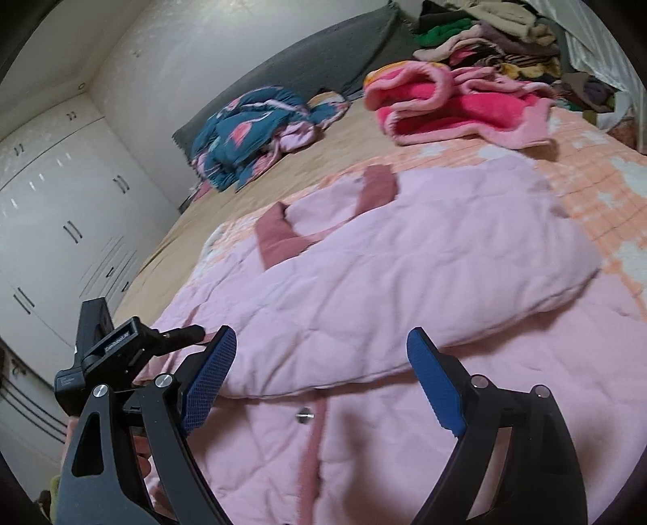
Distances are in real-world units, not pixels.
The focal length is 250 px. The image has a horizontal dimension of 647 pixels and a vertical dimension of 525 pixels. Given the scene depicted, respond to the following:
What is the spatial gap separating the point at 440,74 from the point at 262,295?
52.7 cm

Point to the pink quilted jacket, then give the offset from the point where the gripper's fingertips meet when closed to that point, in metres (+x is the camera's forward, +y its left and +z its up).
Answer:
(404, 283), offset (0.029, -0.054, 0.024)

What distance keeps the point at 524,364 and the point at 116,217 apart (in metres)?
2.806

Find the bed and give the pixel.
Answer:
[251,194]

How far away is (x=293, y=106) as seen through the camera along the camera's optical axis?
1.006 m

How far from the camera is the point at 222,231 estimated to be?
0.645 m

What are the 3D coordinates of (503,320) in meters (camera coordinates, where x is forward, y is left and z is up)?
(0.120, -0.111, -0.034)

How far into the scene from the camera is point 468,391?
0.064m

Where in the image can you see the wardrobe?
[56,225]

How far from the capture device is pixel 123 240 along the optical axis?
1.838 m

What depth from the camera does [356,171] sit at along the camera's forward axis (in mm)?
487

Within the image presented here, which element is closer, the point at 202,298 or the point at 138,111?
the point at 202,298

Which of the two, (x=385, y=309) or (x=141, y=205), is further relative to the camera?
(x=141, y=205)

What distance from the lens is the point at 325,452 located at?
0.438ft

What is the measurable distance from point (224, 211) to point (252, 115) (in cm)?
54.4

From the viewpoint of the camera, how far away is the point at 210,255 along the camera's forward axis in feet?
1.980

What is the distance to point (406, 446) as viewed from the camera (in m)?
0.114

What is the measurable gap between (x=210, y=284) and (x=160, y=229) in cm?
251.3

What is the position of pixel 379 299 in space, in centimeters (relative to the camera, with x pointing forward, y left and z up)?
(16.4, -3.9, -2.3)

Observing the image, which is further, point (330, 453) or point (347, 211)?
point (347, 211)
